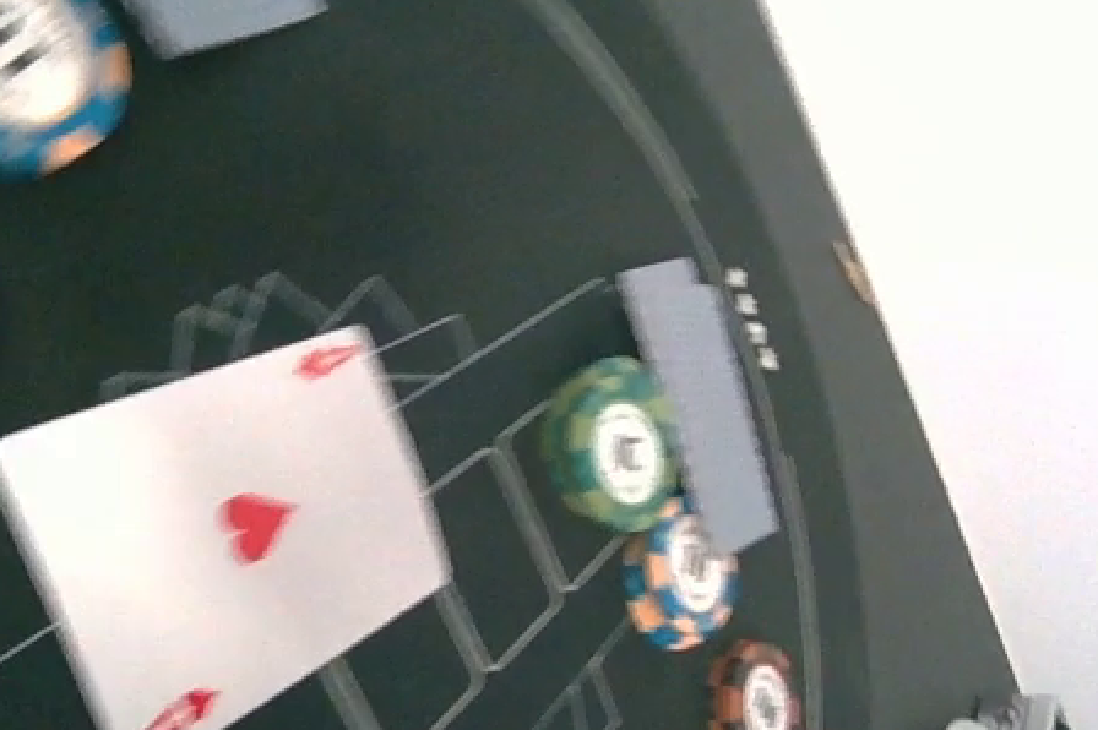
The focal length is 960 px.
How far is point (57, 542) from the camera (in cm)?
15.8
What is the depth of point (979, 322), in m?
0.426
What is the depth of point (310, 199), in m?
0.208
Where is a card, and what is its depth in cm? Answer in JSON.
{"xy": [219, 525], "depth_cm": 17.9}
